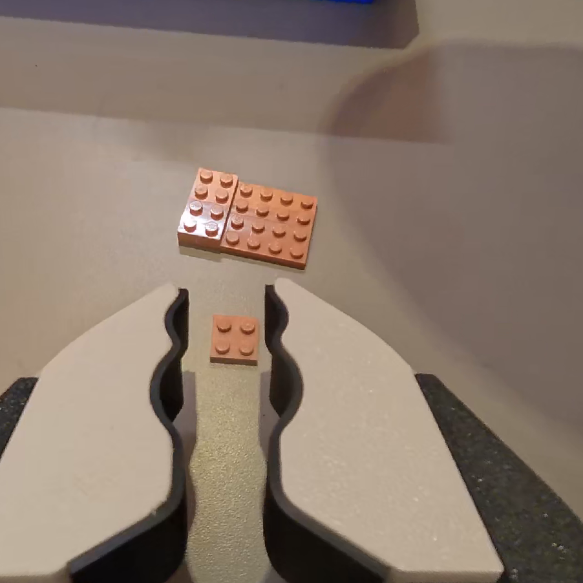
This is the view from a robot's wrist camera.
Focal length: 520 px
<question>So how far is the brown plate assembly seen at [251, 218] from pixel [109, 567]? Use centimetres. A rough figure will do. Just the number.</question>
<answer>15</answer>
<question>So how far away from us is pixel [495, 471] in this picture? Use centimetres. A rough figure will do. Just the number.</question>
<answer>8</answer>
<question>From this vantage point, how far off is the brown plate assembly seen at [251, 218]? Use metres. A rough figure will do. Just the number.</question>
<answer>0.20</answer>
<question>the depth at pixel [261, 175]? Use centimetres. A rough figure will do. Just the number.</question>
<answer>22</answer>
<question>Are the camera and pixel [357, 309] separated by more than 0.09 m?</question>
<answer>Yes</answer>
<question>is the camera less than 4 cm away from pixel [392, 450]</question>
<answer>No</answer>
